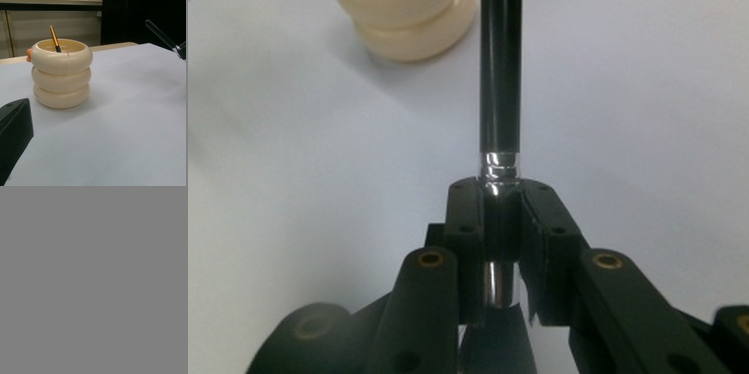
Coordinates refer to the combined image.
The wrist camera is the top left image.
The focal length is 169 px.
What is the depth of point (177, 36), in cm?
110.4
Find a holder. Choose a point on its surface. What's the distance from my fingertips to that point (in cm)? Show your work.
Where the fingertips would meet: at (109, 104), depth ≈ 11.4 cm
Holder: at (61, 73), depth ≈ 25.2 cm
Forward = object depth - fingertip depth = 25.2 - 11.4 = 13.8 cm
Right of the fingertips ≈ -6.0 cm
Down from the fingertips ≈ -3.6 cm
Straight-line distance = sqrt(forward^2 + right^2 + down^2) = sqrt(13.8^2 + (-6.0)^2 + (-3.6)^2) = 15.5 cm
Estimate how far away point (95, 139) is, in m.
0.242
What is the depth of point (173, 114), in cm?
30.8
